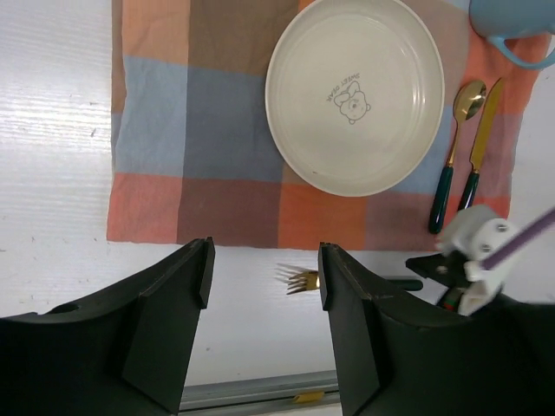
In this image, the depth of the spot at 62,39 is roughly 281 mm.
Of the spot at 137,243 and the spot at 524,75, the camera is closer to the spot at 137,243.
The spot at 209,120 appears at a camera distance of 321 mm.
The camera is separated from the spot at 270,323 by 393 mm.
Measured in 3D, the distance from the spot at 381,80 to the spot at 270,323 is 297 mm.
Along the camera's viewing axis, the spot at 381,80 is 361 mm out.
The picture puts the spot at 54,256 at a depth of 315 mm.
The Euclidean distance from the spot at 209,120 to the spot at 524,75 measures 375 mm.
